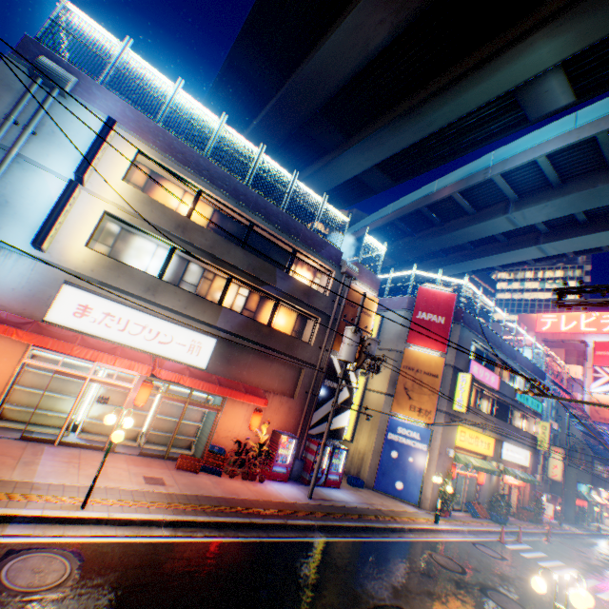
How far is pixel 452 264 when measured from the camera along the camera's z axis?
35.7 m

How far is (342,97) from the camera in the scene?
23.4 m

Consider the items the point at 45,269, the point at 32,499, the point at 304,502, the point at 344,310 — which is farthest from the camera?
the point at 344,310

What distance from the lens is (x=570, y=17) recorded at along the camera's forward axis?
1441cm

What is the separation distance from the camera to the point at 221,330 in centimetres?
1401

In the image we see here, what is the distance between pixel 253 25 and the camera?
68.0 feet

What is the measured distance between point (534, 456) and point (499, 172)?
2458 centimetres

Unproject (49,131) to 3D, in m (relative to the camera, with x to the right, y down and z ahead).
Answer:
(-9.02, -6.12, 10.79)

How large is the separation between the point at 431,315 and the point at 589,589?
48.9ft

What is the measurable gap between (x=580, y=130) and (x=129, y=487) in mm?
30742

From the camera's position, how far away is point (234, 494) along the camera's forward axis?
11.3 m

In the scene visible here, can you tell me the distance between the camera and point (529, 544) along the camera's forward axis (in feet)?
60.5

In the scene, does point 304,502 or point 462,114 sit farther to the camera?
point 462,114

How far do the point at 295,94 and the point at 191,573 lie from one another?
26764mm

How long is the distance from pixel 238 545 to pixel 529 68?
25.7m

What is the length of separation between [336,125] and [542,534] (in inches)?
1405

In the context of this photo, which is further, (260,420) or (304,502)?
(260,420)

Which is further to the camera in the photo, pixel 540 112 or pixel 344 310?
pixel 540 112

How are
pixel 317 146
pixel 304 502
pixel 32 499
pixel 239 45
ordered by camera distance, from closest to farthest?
pixel 32 499 → pixel 304 502 → pixel 239 45 → pixel 317 146

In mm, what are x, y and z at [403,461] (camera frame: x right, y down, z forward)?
(6077, 9625, 18609)

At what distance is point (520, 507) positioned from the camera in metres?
25.1

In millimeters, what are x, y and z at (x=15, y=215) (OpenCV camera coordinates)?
(-9640, -2970, 10164)

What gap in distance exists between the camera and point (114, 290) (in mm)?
11688
